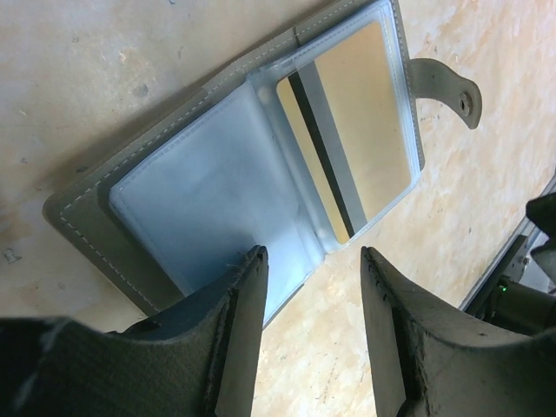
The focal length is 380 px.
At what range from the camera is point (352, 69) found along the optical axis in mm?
149

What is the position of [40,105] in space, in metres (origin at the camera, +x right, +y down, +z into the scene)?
(-0.060, -0.026, 0.100)

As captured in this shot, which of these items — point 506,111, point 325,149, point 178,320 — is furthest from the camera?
point 506,111

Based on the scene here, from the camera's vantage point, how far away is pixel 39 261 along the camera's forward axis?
11.0 cm

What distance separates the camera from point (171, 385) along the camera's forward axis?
2.15 inches

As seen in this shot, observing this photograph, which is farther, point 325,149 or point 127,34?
point 325,149

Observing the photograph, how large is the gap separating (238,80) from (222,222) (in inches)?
1.92

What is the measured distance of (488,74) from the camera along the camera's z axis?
0.895ft

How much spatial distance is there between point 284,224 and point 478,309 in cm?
32.9

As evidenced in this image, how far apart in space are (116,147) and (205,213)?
3.3 cm

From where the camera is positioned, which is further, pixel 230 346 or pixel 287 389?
pixel 287 389

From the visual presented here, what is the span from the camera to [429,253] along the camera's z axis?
0.284 m

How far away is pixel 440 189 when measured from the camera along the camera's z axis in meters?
0.268

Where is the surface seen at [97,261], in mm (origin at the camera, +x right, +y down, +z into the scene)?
(-50, 15, 110)

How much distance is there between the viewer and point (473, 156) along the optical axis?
11.54 inches

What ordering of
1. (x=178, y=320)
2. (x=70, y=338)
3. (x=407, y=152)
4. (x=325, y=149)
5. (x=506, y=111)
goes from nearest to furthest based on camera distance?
(x=70, y=338), (x=178, y=320), (x=325, y=149), (x=407, y=152), (x=506, y=111)

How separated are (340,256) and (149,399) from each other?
0.162m

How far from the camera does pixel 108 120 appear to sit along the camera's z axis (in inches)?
4.39

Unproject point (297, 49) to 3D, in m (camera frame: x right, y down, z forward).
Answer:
(0.007, -0.058, 0.136)

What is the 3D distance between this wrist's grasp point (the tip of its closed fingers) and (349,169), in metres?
0.044

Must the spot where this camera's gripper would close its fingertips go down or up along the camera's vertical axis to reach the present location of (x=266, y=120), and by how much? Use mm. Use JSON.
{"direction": "up", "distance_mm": 51}

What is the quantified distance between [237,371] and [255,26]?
11.2cm

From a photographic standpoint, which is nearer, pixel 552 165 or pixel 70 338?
pixel 70 338

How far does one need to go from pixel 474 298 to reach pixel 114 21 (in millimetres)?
412

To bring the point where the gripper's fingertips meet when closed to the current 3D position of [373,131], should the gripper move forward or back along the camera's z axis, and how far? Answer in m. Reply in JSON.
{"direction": "forward", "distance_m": 0.019}

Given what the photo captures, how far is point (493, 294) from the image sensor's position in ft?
1.300

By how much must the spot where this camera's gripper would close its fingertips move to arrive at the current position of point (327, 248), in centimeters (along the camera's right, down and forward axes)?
(1.0, 0.0, 3.2)
